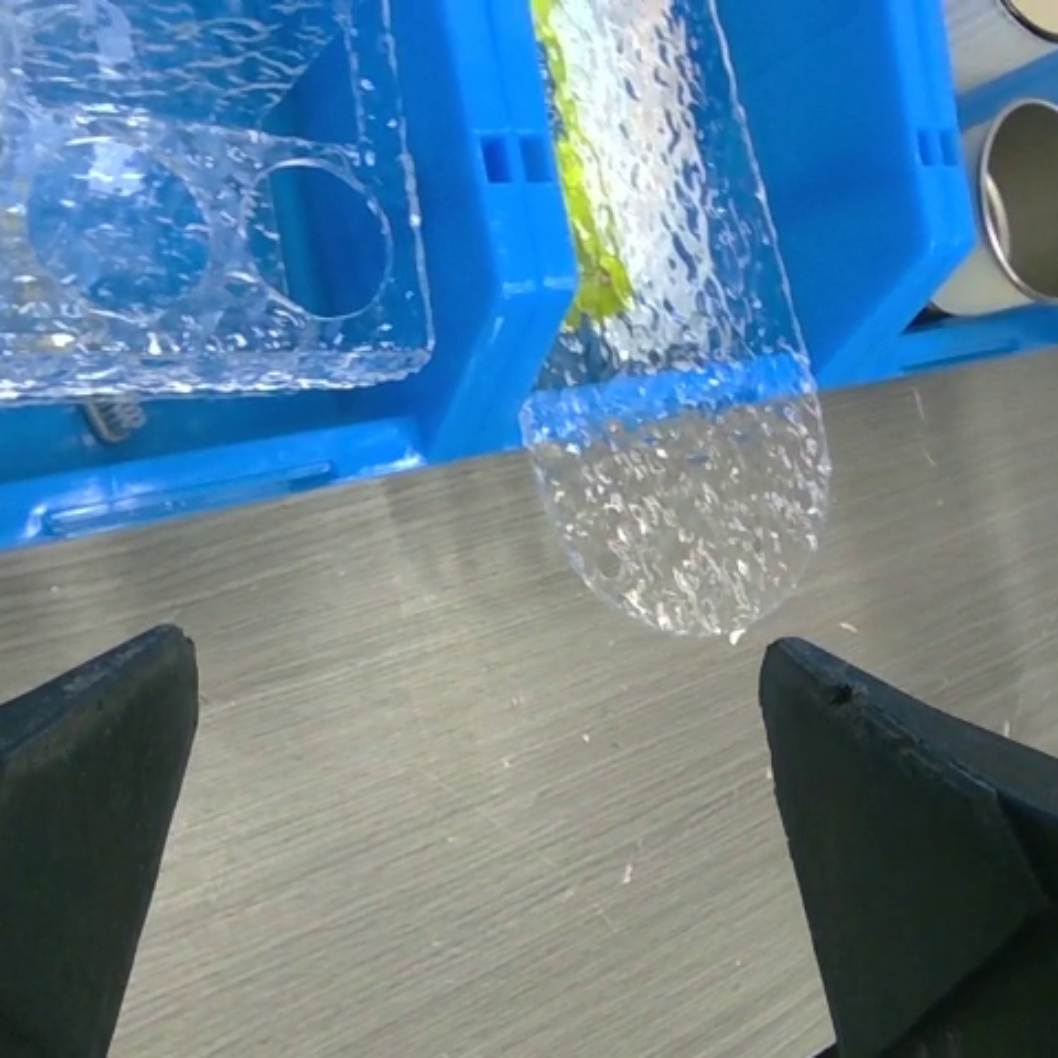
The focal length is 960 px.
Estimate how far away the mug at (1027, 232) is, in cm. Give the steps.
Real size ≈ 7.7 cm
Edges: (1012, 307), (1053, 104)
Size in pixels = √((1053 − 1012)² + (307 − 104)²) = 207 px
Depth = focal length × real size ÷ size in pixels = 960 × 7.7 ÷ 207 = 35.7 cm
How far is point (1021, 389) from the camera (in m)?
0.486
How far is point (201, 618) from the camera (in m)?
0.296
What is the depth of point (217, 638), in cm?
29.7
